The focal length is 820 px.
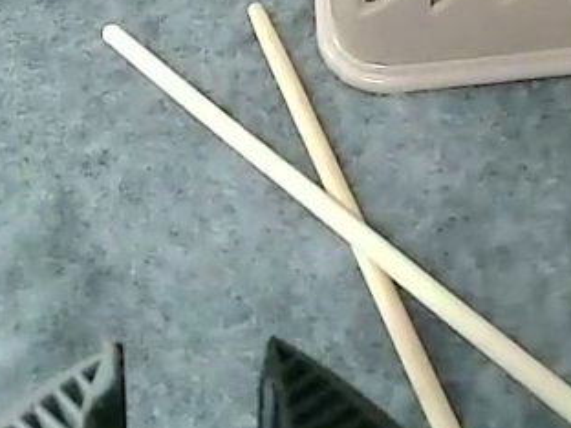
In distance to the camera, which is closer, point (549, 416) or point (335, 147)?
point (549, 416)

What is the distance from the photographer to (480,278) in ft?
0.614

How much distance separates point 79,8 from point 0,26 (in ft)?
0.080

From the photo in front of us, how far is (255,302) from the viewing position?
19.0 cm

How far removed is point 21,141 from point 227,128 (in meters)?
0.057

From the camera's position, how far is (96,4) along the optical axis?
0.235 m

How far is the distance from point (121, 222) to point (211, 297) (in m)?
0.032

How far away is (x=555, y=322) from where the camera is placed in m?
0.181

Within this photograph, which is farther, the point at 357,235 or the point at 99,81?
the point at 99,81

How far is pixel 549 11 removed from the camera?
0.191 m

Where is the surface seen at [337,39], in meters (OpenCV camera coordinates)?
(0.013, -0.044, 0.209)

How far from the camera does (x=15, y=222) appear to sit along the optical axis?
0.680 feet

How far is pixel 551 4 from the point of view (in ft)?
0.617

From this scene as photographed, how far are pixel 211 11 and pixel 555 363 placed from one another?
12.7cm

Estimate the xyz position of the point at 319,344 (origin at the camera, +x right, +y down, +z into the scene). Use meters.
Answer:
(0.007, 0.029, 0.184)

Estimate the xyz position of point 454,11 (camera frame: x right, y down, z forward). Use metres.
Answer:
(0.037, -0.045, 0.189)

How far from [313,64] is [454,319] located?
0.254ft

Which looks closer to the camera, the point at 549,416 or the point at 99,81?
the point at 549,416

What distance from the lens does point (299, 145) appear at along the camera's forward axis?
0.207 m

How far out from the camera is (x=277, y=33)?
22.2cm

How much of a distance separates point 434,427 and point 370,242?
4.2cm
